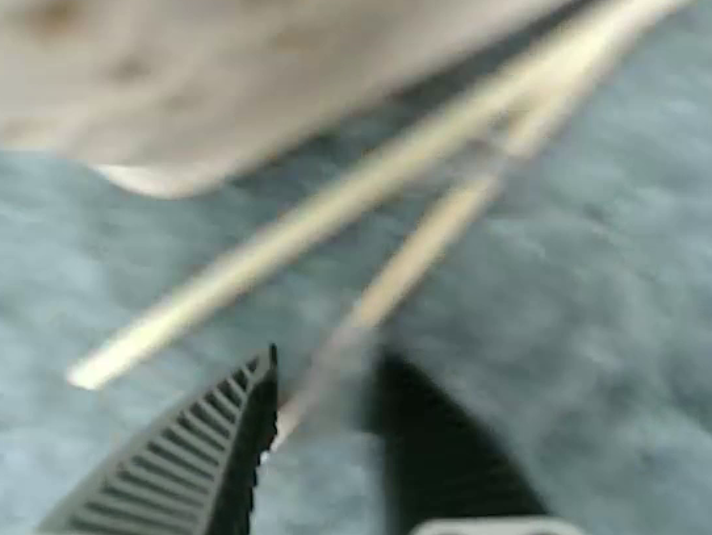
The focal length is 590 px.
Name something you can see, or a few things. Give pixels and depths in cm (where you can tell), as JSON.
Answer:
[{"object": "grey counter", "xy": [603, 345], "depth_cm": 11.1}, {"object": "basket", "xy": [223, 41]}]

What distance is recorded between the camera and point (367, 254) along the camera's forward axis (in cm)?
11.0

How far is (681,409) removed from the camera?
0.114 meters

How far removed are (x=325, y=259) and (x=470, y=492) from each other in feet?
0.157

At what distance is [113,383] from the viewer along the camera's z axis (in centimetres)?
12.1

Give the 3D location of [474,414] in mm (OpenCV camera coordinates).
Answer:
(23, 29, 117)

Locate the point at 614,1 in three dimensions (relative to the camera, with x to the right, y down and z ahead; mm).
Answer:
(41, -42, 96)

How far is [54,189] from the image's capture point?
11.1cm

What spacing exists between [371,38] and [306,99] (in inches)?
0.58

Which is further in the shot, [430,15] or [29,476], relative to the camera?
[29,476]

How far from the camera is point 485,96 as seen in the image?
101 mm

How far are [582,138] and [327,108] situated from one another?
0.143 ft

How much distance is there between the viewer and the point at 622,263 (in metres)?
0.107

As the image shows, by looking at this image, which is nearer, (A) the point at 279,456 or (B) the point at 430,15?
(B) the point at 430,15

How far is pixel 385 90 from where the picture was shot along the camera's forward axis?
0.102 meters

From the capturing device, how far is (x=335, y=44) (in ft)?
0.316
